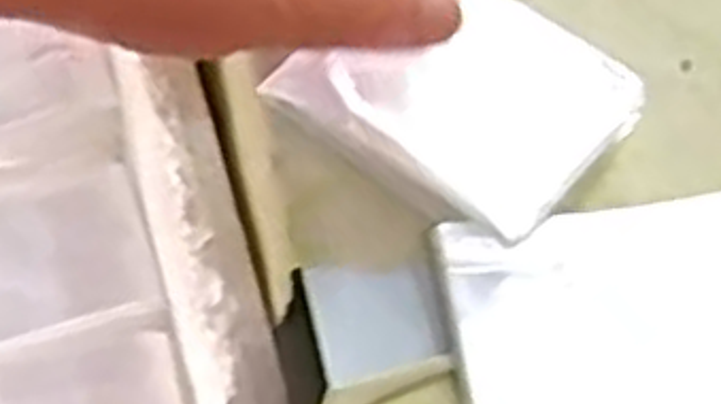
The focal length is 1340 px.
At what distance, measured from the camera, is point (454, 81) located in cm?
38.5

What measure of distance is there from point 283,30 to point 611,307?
11.5 cm

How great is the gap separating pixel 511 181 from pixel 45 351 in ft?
0.654

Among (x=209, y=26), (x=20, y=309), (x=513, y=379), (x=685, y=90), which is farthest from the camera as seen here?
(x=20, y=309)

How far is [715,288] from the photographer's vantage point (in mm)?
364

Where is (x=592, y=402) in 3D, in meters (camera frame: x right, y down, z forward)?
(0.060, 0.052, 0.351)

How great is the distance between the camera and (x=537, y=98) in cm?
37.9

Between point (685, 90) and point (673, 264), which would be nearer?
point (673, 264)

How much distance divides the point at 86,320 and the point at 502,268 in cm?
19.0

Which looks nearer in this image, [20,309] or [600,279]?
[600,279]

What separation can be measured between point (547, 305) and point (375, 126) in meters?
0.068

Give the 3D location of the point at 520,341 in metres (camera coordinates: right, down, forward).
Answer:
(0.042, 0.037, 0.353)

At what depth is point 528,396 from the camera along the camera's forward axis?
348mm

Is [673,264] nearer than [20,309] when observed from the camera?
Yes

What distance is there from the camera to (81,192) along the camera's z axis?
515 millimetres

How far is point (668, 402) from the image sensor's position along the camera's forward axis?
35.3 cm

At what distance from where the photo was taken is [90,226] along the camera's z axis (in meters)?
0.505

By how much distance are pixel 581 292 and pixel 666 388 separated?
3.3cm

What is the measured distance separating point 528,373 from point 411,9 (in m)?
0.099

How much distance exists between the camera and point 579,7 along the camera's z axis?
0.412 meters

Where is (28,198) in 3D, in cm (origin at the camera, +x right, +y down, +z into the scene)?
(-12.9, -0.1, 51.3)

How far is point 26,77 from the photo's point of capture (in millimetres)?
526

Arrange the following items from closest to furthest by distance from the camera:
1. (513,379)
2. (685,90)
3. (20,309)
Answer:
(513,379) < (685,90) < (20,309)
